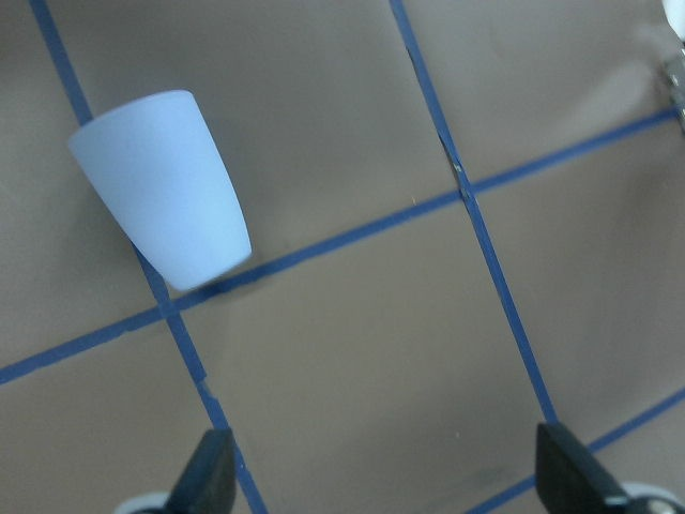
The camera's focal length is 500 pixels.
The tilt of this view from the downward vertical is 12°.
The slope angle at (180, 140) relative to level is 26°.
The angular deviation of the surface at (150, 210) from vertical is 60°.
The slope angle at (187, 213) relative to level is 10°.
